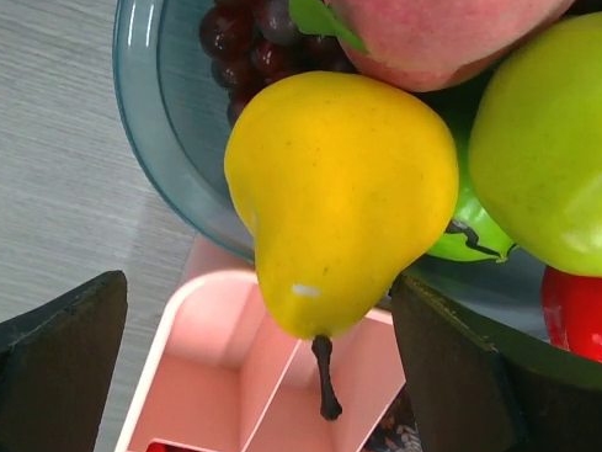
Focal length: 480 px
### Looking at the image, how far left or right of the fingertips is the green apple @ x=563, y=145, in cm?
7.6 to the right

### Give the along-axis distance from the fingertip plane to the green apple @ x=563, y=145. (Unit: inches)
0.3

